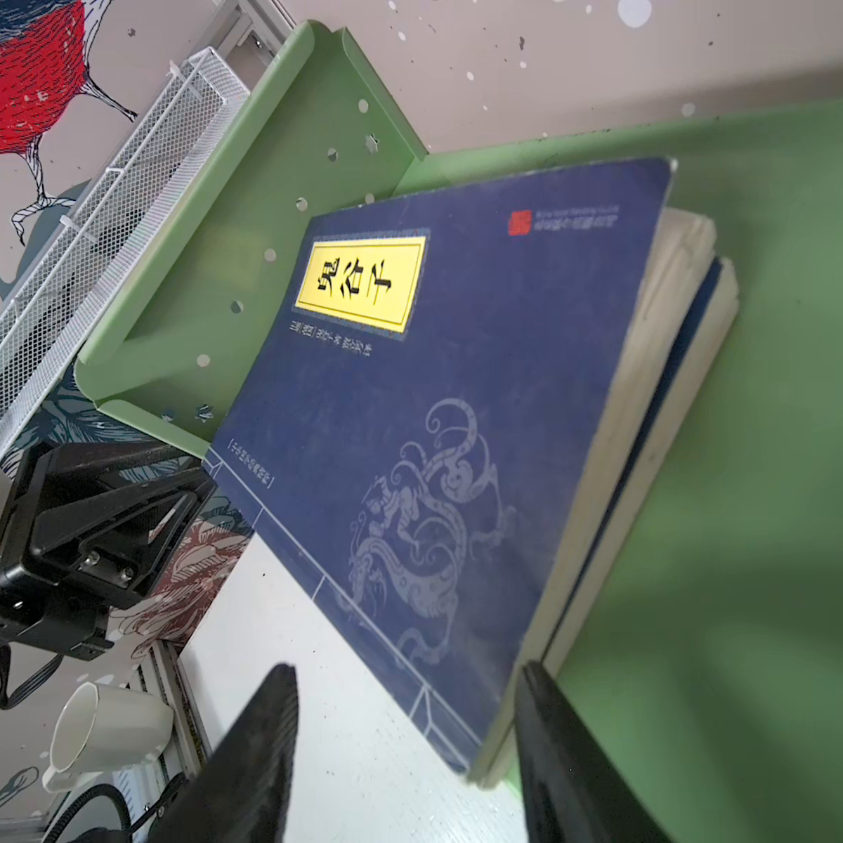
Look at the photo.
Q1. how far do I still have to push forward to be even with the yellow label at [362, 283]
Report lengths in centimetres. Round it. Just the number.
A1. 12

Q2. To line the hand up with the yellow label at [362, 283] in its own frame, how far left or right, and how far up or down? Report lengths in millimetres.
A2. left: 14 and up: 47

